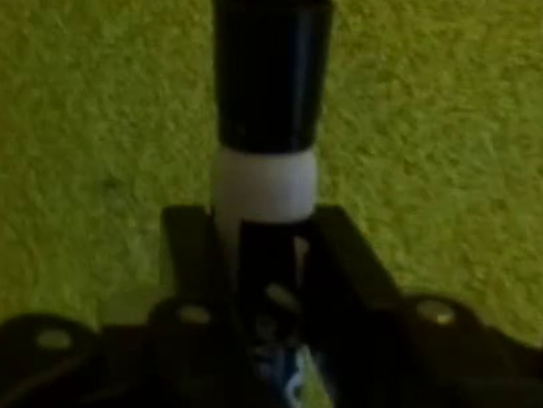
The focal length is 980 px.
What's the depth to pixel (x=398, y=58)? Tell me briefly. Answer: The depth is 20.6 cm.
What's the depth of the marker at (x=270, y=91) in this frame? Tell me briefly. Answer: 14.9 cm or so.
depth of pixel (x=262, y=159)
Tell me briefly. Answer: Around 15.4 cm.
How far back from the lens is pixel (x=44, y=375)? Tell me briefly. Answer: It's about 11.1 cm away.
